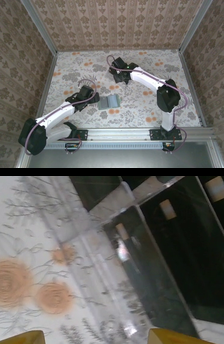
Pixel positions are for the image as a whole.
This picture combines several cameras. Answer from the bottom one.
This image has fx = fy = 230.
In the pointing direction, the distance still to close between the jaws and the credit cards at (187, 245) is 54 mm.
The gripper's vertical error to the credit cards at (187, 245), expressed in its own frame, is 17 mm up.
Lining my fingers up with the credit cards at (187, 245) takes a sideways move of 54 mm right.
